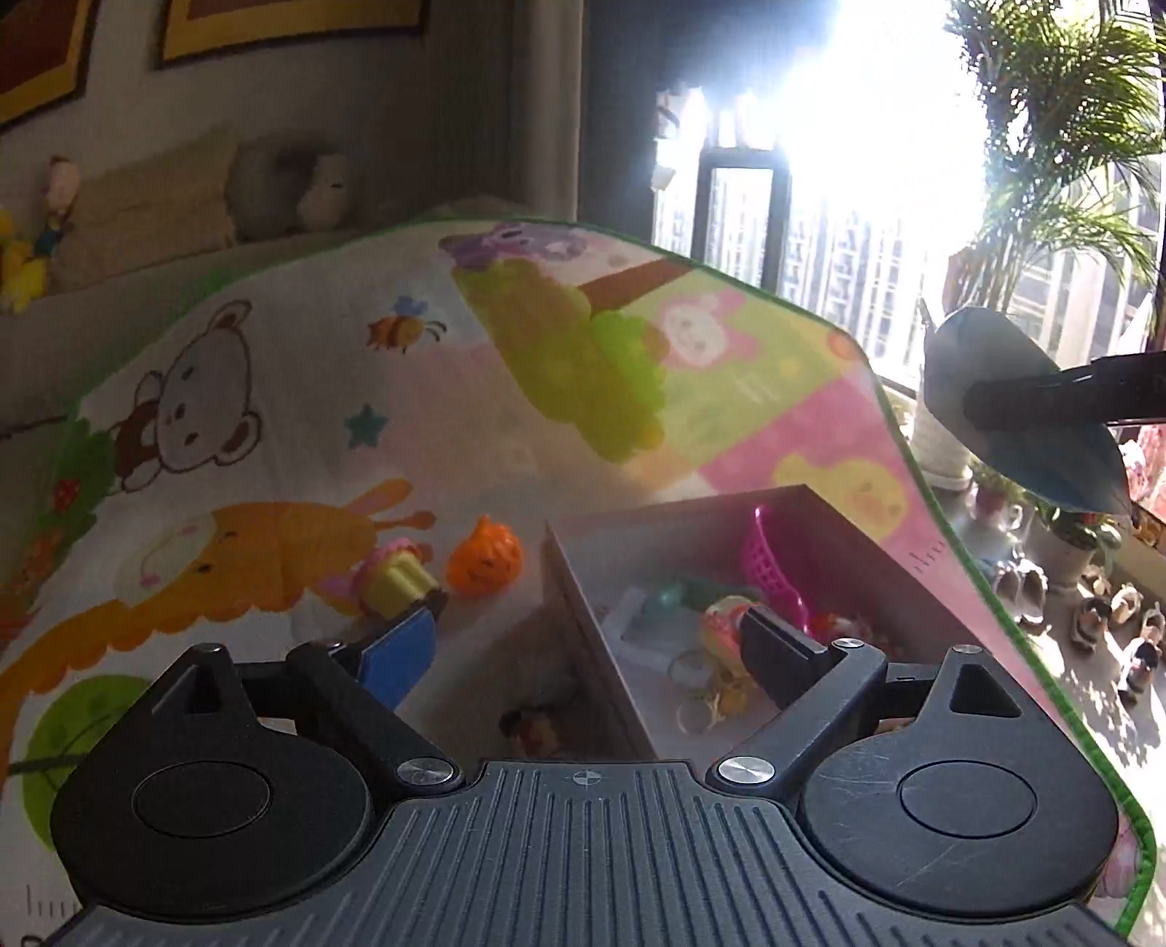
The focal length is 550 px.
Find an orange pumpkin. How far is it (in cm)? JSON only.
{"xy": [484, 557], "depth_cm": 34.8}
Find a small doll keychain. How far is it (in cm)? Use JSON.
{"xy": [531, 720], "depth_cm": 24.5}
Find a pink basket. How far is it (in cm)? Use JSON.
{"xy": [772, 569], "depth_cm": 32.6}
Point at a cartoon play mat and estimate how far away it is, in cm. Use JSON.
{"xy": [291, 407], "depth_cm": 51.4}
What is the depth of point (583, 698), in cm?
26.4
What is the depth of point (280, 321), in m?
0.532
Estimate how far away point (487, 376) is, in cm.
51.2
